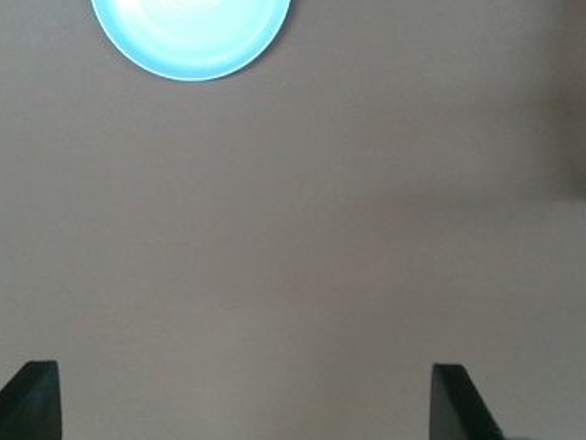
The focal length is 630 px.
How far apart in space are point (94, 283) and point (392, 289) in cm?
30.2

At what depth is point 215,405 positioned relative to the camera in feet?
2.25

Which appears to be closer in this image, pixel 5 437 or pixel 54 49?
pixel 5 437

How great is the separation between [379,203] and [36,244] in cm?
34.8

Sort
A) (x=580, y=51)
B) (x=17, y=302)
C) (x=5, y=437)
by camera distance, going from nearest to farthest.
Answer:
1. (x=5, y=437)
2. (x=580, y=51)
3. (x=17, y=302)

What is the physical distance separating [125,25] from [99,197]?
0.563ft

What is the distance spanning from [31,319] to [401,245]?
1.280ft

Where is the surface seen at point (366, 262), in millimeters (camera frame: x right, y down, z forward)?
(72, 41, 635)

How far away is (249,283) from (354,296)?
0.11 m

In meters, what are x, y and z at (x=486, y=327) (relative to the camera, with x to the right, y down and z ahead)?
(0.195, 0.107, 0.652)

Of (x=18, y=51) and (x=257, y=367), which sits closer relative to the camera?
(x=18, y=51)

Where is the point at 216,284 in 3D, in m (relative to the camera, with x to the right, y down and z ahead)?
(-0.078, 0.065, 0.647)

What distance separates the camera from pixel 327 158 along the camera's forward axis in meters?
0.61

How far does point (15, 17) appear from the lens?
1.887ft

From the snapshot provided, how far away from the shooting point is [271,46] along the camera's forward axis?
0.58m

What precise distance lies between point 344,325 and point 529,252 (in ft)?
0.65

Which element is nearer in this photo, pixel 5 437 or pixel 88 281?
pixel 5 437

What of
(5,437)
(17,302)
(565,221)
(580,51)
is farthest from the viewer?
(17,302)

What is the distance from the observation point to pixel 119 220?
2.067 feet

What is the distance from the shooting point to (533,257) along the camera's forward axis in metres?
0.63

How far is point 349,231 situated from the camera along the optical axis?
62.7 centimetres

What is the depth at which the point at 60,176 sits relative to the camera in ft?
2.03

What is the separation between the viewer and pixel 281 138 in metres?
0.60
